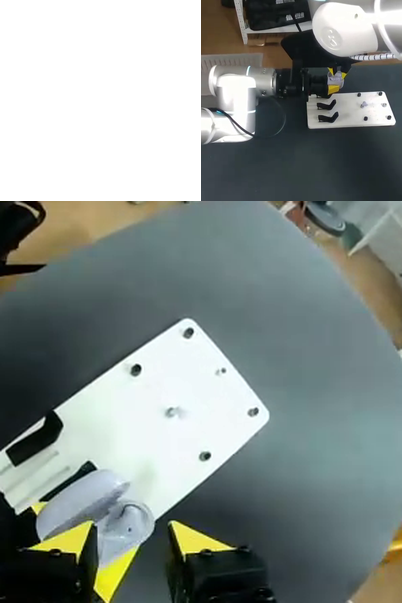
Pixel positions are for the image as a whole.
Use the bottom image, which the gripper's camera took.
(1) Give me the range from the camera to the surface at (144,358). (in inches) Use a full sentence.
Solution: The surface at (144,358) is at a depth of 12.6 inches.
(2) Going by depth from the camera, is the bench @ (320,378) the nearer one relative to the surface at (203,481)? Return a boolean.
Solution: false
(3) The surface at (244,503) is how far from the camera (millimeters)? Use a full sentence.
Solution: The camera is separated from the surface at (244,503) by 319 millimeters.
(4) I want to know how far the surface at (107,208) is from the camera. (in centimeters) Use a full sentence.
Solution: The surface at (107,208) lies at roughly 133.8 centimeters from the camera.
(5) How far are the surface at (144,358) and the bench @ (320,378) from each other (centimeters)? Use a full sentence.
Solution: From the surface at (144,358) to the bench @ (320,378) it is 25.5 centimeters.
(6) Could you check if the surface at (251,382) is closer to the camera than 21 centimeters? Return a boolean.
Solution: false
